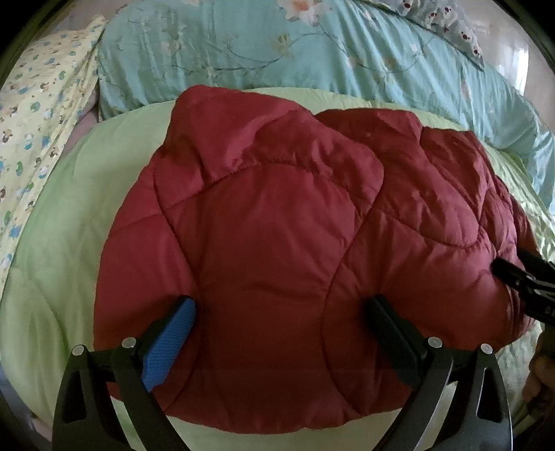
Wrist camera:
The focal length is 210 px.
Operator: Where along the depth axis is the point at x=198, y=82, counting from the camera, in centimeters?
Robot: 41.6
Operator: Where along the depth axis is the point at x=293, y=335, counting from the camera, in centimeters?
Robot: 9.1
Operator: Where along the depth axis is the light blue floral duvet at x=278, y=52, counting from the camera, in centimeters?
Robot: 35.9
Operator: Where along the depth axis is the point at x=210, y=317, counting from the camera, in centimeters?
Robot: 9.9
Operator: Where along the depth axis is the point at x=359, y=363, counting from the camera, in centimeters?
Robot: 8.3
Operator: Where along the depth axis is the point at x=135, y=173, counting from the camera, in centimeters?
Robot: 27.9
